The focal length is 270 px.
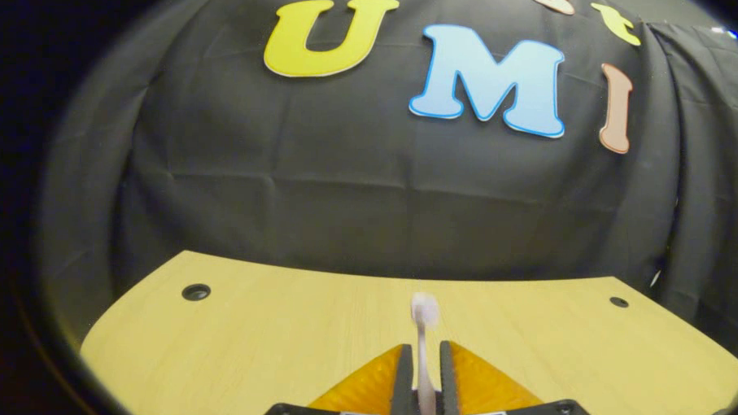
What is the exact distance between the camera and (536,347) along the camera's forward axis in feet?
0.880

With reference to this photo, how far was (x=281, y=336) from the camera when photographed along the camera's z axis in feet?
1.009

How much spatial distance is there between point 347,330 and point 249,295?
195 millimetres

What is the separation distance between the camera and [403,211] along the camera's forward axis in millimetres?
601

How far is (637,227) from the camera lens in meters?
0.514

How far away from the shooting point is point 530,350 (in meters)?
0.266

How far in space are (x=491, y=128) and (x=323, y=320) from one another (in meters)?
0.584

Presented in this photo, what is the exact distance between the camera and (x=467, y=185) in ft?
1.896

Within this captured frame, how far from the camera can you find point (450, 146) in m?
0.570

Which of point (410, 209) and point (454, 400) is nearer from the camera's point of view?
point (454, 400)

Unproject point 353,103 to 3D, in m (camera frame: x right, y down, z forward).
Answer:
(-0.047, -0.279, 0.576)

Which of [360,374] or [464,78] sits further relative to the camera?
[464,78]

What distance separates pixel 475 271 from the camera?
0.605 metres

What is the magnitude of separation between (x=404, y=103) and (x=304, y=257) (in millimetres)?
486

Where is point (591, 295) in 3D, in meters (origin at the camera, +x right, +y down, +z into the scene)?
(0.499, 0.224, 0.398)

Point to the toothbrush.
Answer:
(425, 311)

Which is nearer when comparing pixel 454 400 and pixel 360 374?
pixel 454 400

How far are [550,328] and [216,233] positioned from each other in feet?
2.699
